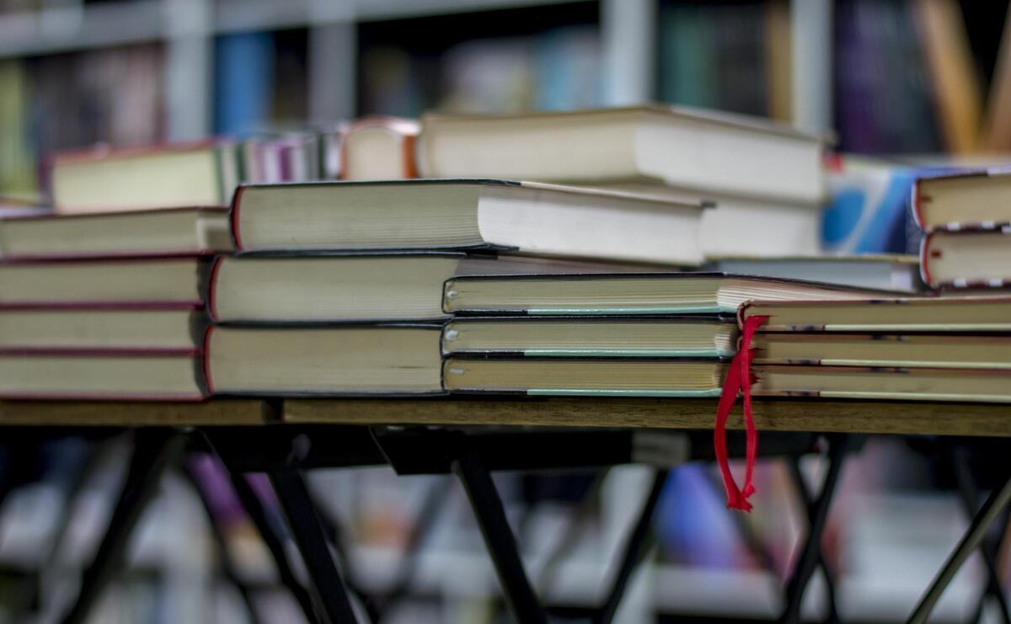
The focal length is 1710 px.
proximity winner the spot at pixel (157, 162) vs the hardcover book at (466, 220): the hardcover book at (466, 220)
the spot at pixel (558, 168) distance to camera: 101.3 cm
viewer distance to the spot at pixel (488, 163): 101.6 cm
